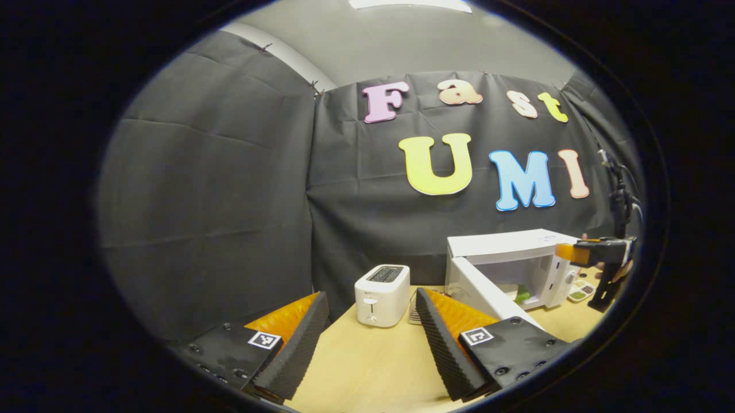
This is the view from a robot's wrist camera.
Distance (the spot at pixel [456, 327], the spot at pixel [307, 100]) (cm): 135.9
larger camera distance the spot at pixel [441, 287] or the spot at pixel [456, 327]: spot at pixel [441, 287]
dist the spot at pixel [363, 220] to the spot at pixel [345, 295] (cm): 50.4
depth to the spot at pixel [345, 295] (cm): 92.2
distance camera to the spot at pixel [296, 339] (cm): 7.0
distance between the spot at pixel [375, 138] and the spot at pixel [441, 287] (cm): 91.4
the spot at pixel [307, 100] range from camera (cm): 97.7
